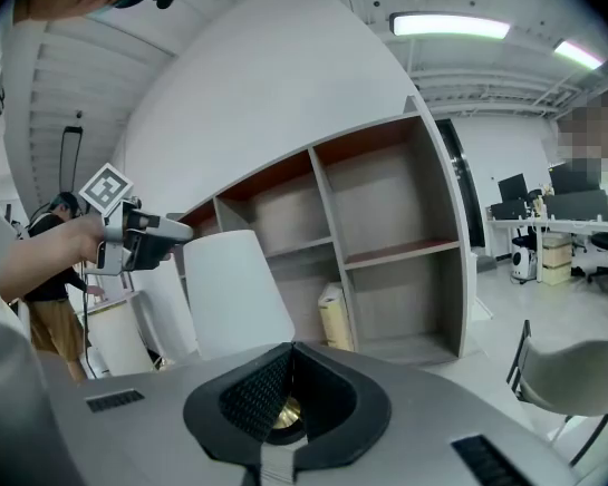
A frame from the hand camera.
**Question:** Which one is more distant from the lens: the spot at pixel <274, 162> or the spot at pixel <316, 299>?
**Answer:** The spot at pixel <316, 299>

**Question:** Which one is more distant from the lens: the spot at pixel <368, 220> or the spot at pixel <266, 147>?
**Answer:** The spot at pixel <266, 147>

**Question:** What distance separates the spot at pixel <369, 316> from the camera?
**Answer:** 46.6 cm

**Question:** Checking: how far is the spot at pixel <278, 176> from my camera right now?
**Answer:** 47.7 cm

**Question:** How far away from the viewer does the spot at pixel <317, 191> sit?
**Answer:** 50.1 cm

